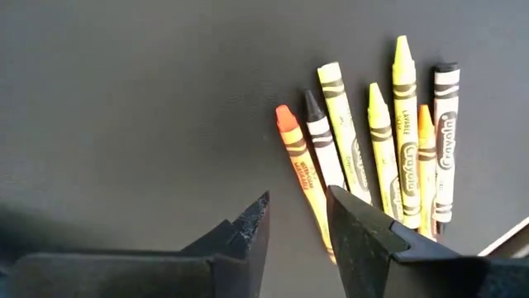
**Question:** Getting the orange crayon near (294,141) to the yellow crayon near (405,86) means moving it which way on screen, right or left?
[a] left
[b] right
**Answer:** [b]

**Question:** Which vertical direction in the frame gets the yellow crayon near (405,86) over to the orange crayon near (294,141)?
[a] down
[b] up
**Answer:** [a]

